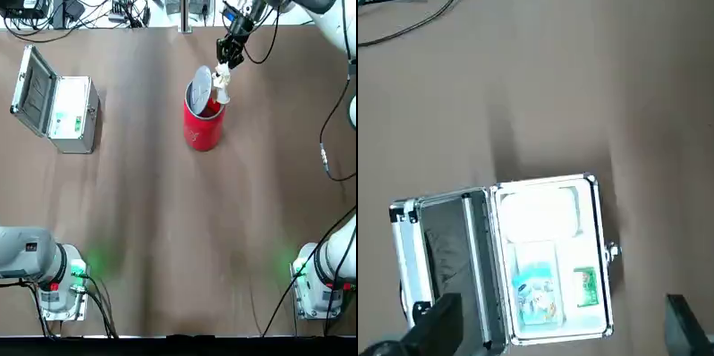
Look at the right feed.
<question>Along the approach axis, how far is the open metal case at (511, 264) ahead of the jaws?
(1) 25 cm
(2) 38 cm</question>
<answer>(2) 38 cm</answer>
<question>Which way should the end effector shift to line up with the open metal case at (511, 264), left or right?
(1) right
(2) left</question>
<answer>(2) left</answer>
